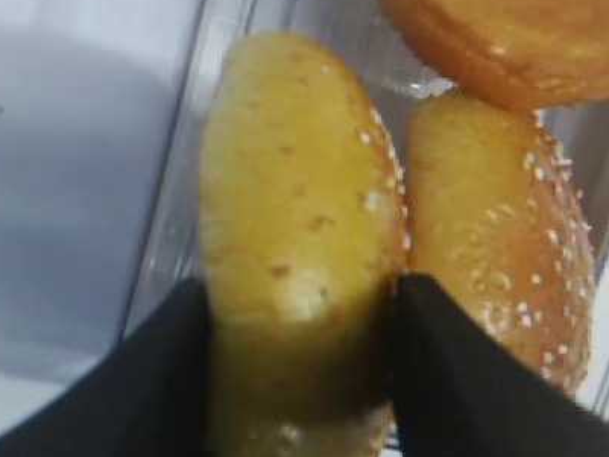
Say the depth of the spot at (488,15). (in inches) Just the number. 5.7
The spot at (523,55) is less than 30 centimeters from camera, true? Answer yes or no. yes
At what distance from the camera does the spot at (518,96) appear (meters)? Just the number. 0.152
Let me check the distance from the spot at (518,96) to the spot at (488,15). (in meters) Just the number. 0.018
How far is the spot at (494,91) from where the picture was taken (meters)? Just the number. 0.152
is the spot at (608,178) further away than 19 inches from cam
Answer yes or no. no
